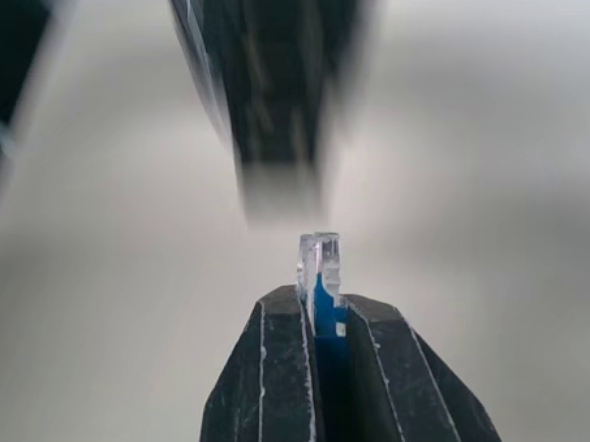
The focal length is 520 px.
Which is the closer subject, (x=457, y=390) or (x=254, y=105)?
(x=457, y=390)

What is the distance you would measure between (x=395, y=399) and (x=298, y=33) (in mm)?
68

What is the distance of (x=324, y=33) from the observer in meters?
0.098

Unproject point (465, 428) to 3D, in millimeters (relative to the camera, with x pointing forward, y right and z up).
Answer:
(61, 21, -25)

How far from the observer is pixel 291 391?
0.205ft

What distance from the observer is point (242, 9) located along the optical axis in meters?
0.096

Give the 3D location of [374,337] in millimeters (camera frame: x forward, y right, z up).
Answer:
(72, 11, -16)

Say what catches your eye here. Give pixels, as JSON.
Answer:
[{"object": "blue Ethernet cable", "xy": [322, 297]}]

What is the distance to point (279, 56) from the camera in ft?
0.323

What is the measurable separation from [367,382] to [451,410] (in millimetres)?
11

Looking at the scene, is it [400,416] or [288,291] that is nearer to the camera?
[400,416]

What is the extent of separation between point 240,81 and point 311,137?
0.68 inches

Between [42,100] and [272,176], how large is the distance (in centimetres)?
29.5

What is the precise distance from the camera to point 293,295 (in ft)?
0.290

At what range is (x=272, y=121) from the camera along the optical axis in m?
0.102

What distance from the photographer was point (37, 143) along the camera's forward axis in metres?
0.314

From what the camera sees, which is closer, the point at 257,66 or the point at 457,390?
the point at 457,390

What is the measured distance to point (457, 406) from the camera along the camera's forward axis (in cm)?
6.3
